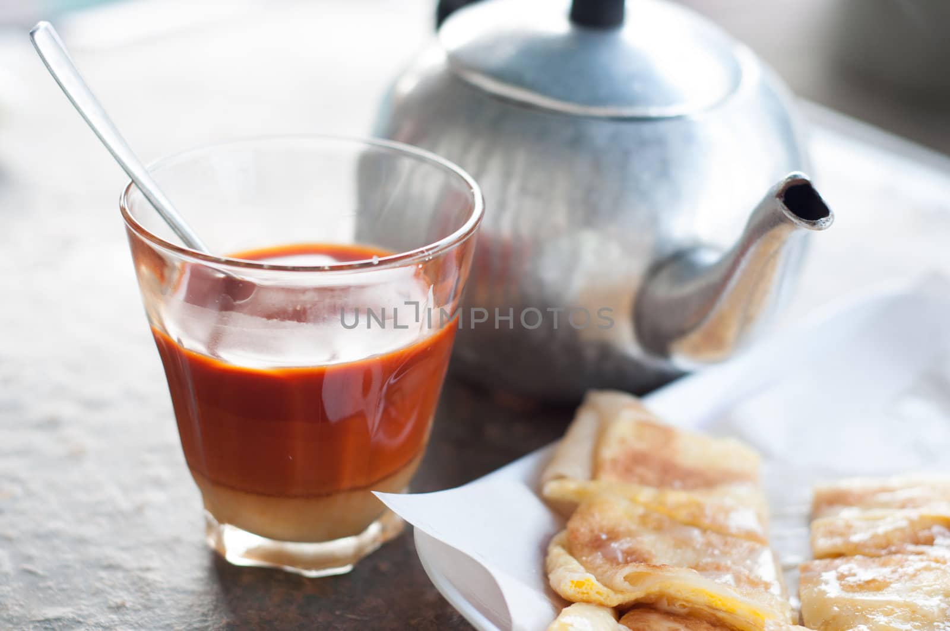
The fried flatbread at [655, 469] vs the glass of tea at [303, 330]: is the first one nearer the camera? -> no
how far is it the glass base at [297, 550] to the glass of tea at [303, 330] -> 2.3 inches
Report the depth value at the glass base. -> 12.6 inches
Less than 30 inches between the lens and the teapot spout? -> yes
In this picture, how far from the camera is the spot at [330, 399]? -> 11.8 inches
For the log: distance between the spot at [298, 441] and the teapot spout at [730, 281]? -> 4.3 inches
